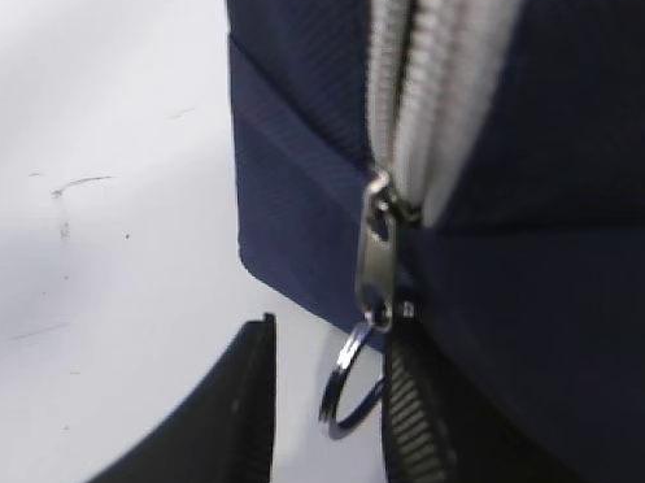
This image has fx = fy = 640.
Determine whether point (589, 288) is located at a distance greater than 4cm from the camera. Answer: yes
